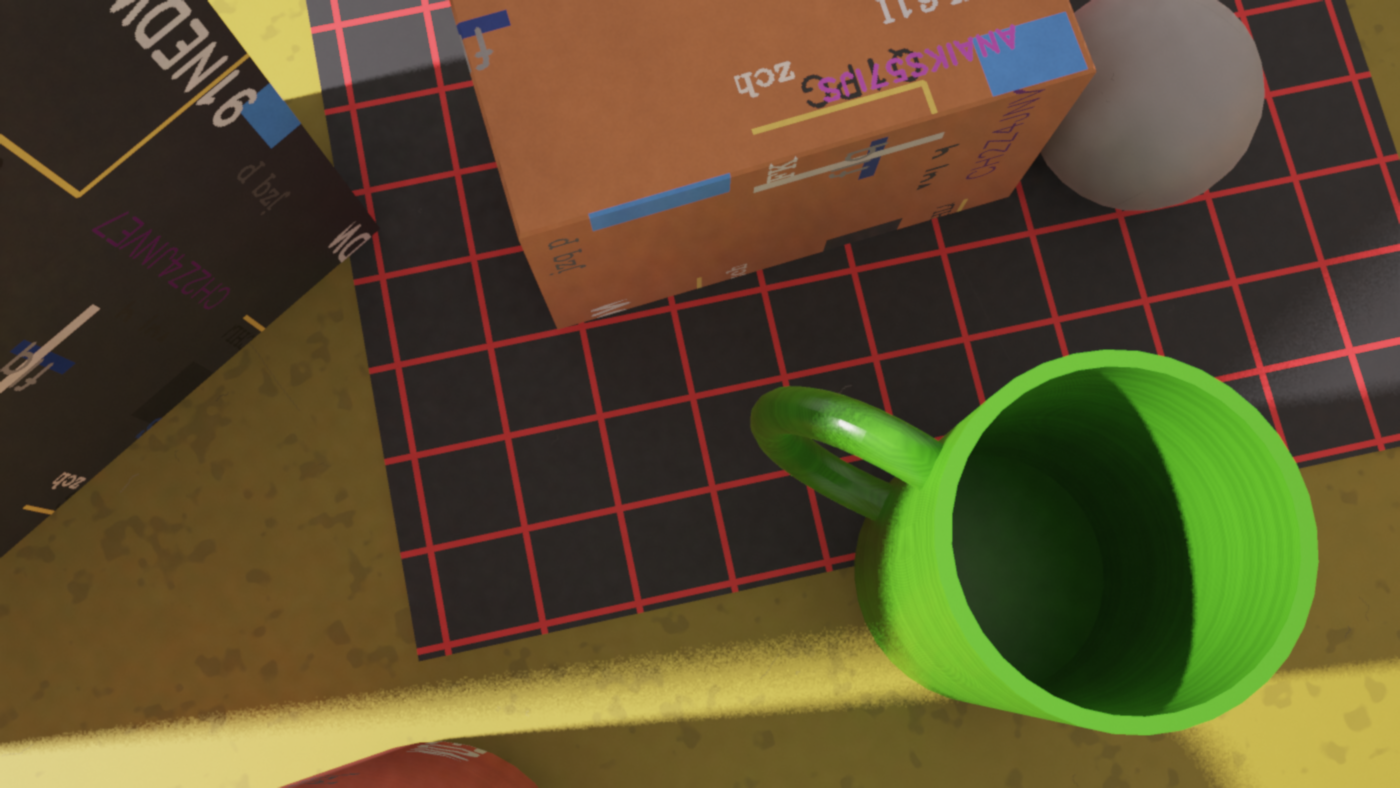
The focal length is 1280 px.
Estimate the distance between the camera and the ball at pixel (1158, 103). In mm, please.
In this image, the depth of the ball at pixel (1158, 103) is roughly 302 mm.

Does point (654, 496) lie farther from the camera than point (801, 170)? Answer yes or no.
yes

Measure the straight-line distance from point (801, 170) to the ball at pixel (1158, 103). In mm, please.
The ball at pixel (1158, 103) lies at a distance from point (801, 170) of about 91 mm.

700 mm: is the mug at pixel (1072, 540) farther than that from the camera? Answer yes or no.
no

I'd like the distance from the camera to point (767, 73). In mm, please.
The distance from the camera to point (767, 73) is 274 mm.

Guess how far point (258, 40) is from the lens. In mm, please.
From where the picture was taken, point (258, 40) is about 362 mm away.

